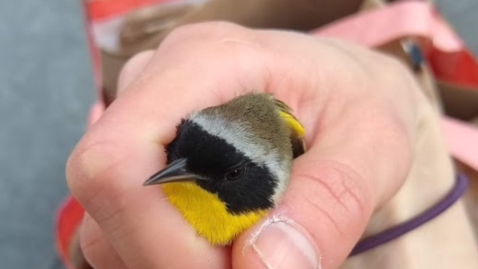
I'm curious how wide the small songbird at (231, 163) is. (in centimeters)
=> I'd put it at 3.4 centimeters.
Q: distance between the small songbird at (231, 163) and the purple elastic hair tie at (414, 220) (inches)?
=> Around 2.0 inches, point to point.
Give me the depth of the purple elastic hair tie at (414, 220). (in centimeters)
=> Somewhere near 23.4 centimeters.
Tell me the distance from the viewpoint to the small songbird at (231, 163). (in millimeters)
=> I'd say 215 millimeters.
